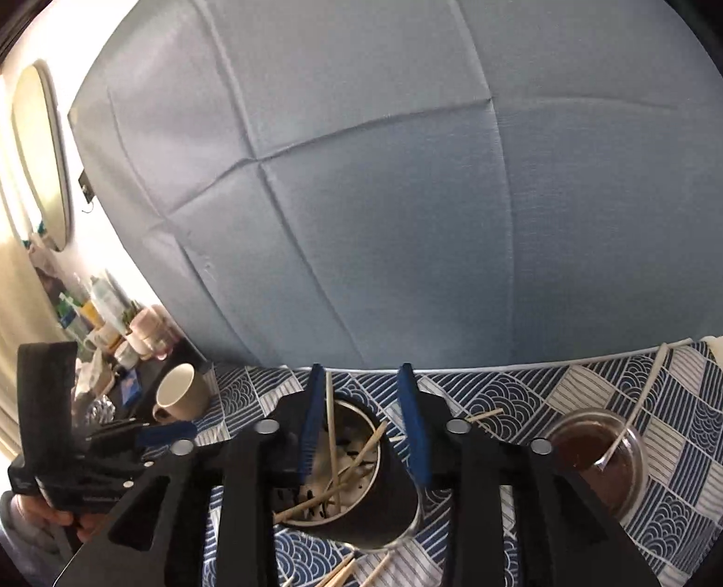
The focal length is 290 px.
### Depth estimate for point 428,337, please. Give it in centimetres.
approx. 33.0 cm

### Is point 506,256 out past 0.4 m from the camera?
nope

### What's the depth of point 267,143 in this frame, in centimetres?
approx. 22.1 cm

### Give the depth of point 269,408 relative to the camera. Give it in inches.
approx. 16.1 in

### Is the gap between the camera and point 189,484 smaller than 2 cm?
nope

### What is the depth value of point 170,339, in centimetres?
approx. 49.6 cm

